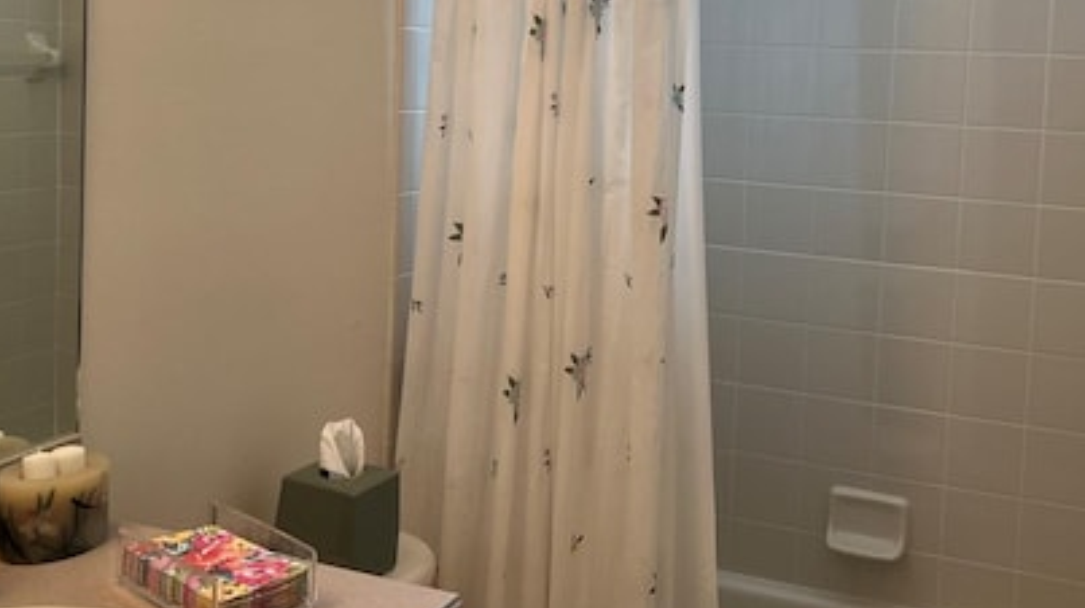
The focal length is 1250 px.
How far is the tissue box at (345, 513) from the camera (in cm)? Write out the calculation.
Edges: (275, 519), (399, 519)
True size ≈ 18.4 cm
Size in pixels = 399 − 275 = 124 px
Depth = focal length × true size ÷ size in pixels = 1250 × 18.4 ÷ 124 = 185.5 cm
